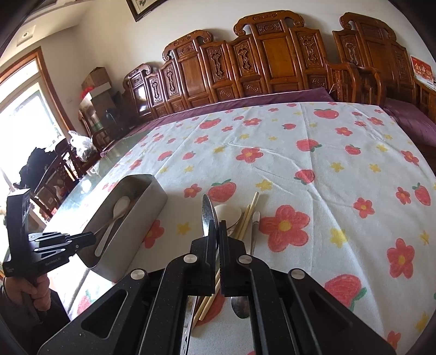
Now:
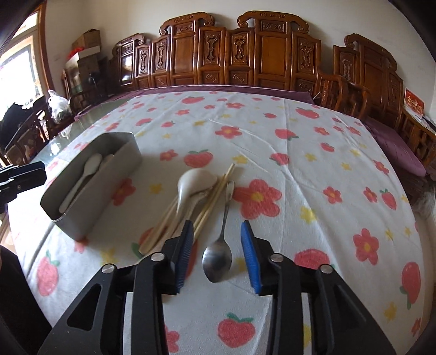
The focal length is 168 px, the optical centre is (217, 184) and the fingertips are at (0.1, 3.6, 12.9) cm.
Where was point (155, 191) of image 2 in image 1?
[183, 231]
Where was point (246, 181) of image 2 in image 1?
[272, 209]
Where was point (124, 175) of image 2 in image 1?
[152, 217]
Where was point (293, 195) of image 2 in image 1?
[322, 217]
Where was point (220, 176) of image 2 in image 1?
[244, 208]
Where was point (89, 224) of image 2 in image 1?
[124, 267]
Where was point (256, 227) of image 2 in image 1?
[284, 259]
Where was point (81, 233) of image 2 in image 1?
[116, 275]
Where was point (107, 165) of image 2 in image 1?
[135, 208]
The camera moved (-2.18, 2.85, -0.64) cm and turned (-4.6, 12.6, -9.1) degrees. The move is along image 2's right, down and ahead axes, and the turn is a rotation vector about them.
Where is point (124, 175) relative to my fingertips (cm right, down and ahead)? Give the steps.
Match in image 1: (152, 217)
Lens distortion: too large to triangulate
Depth by eye ≈ 25.3 cm
Right of the camera ≈ -15.7 cm
Down from the camera ≈ -1.4 cm
Offset = (right, down, depth) − fingertips = (-15.7, -1.4, 25.3) − (0.1, 3.6, 12.9) = (-15.8, -5.0, 12.4) cm
Between the fingers? no
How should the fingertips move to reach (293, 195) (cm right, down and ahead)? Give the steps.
Match in image 1: (322, 217)
Lens distortion: too large to triangulate
Depth by eye ≈ 21.8 cm
Right of the camera ≈ 10.7 cm
Down from the camera ≈ 1.6 cm
Offset = (right, down, depth) − fingertips = (10.7, 1.6, 21.8) − (0.1, 3.6, 12.9) = (10.6, -2.0, 8.9) cm
Between the fingers? no
